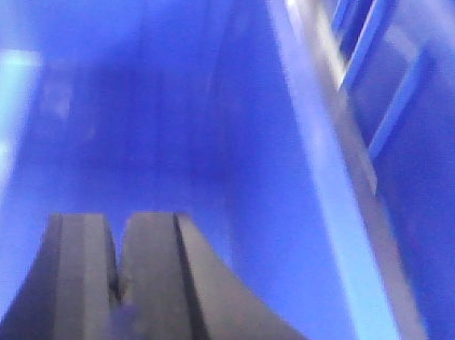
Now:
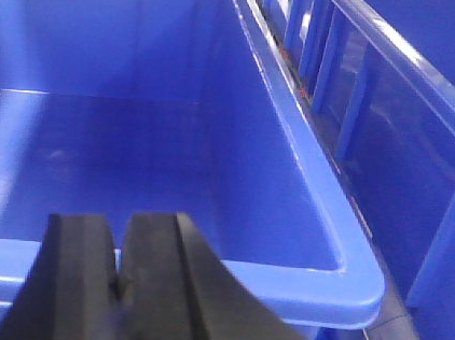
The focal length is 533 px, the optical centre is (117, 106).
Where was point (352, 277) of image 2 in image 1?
out of view
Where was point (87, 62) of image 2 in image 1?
[87, 29]
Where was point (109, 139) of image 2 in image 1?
[112, 125]
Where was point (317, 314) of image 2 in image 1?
out of view
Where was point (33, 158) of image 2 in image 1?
[27, 154]
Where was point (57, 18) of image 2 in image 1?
out of view
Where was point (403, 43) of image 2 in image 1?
out of view
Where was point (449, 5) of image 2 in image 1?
out of view
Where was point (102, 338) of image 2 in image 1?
on the gripper
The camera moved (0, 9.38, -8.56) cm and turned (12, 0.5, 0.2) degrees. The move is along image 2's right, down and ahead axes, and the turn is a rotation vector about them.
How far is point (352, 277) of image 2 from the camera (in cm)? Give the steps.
Match in image 1: out of view, so can't triangulate
Estimated depth ≈ 22.5 cm
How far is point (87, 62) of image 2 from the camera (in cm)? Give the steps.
Match in image 1: (87, 29)
Lens distortion: small
With the camera's turn undone = (87, 29) rotated by (-12, -0.5, -0.2) degrees = (83, 141)
Disparity in y = 141 − 62 = 79 px
Pixels from centre = 141 − 106 = 35 px
Depth = (focal length × move down − pixels from centre × move ahead) / disparity = (533 × 9.38 − 35 × (-8.56)) / 79 = (4999.54 − (-299.6)) / 79 = 5299.14 / 79 = 67.1 cm
